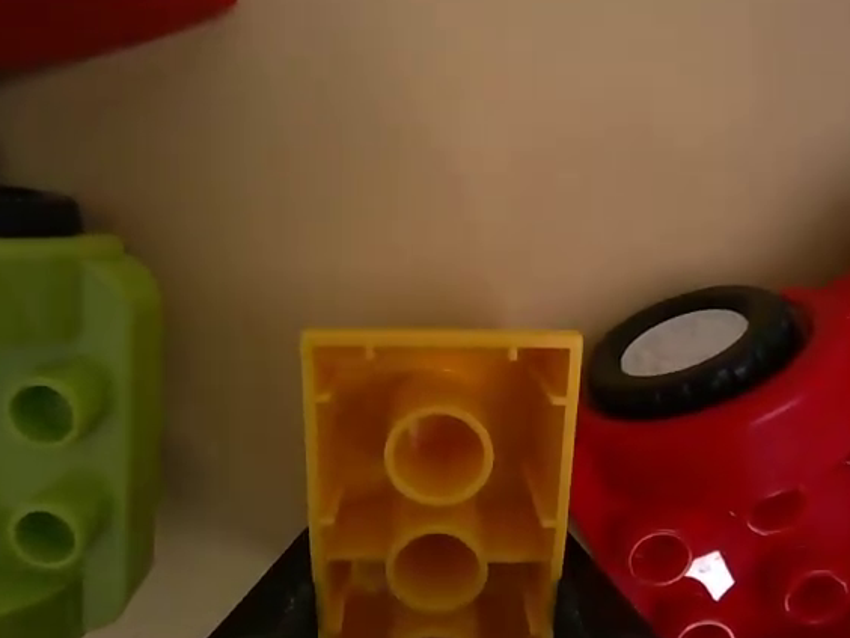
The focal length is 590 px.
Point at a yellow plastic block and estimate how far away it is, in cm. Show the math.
Position in the image: (436, 493)
Edge pixels: (309, 516), (567, 516)
Apparent size = 567 − 309 = 258 px
Real size ≈ 3.1 cm
Distance from the camera = focal length × real size / apparent size = 590 × 3.1 / 258 = 7.1 cm
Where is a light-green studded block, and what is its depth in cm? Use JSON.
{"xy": [58, 411], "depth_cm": 7.4}
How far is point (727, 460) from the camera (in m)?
0.07
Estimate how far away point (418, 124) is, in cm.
8.4
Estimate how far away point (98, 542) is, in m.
0.08
